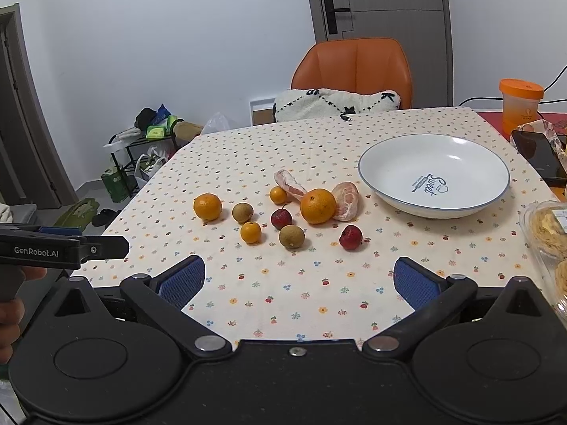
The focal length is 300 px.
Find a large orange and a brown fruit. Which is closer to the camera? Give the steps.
Large orange: at (206, 205), depth ≈ 38.2 cm
Brown fruit: at (292, 235), depth ≈ 31.5 cm
Compare the depths: 31.5 < 38.2
Closer: brown fruit
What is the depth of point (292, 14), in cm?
160.1
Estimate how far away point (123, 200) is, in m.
2.089
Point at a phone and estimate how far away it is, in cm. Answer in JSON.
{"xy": [534, 146], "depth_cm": 39.2}
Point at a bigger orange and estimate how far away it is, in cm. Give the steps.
Location: (319, 201)
Edges: (300, 206), (336, 206)
Size in the image = 336 - 300 = 36 px
Actual size ≈ 4.1 cm
Depth = focal length · actual size / size in the image = 300 · 4.1 / 36 = 34.2 cm
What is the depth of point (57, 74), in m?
1.824
